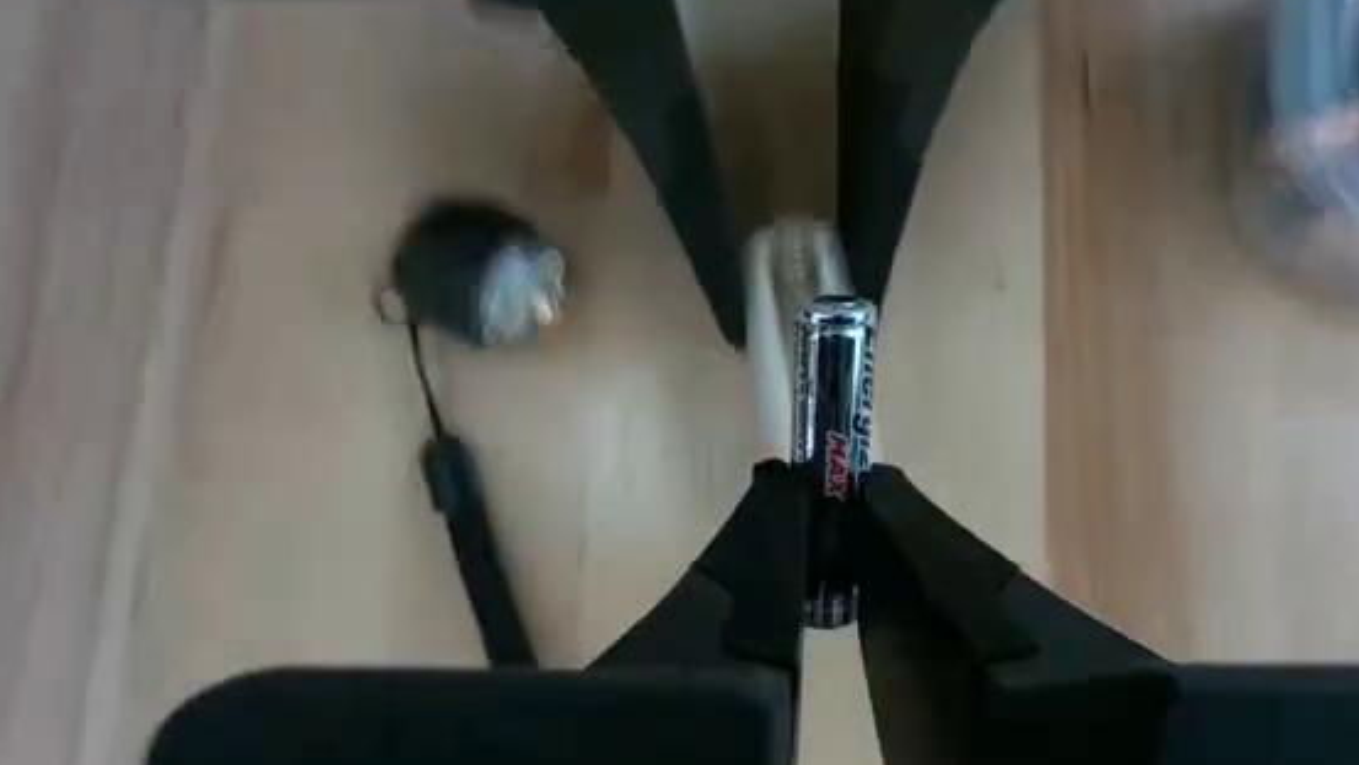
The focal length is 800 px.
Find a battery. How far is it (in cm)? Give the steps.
Position in the image: (836, 323)
Edge pixels: (824, 628), (837, 299)
Size in pixels = √((837 - 824)² + (628 - 299)²) = 329 px
Real size ≈ 4.2 cm
Distance from the camera = focal length × real size / size in pixels = 800 × 4.2 / 329 = 10.2 cm
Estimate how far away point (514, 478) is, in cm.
16.6
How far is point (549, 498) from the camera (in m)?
0.165
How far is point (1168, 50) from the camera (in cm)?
18.1
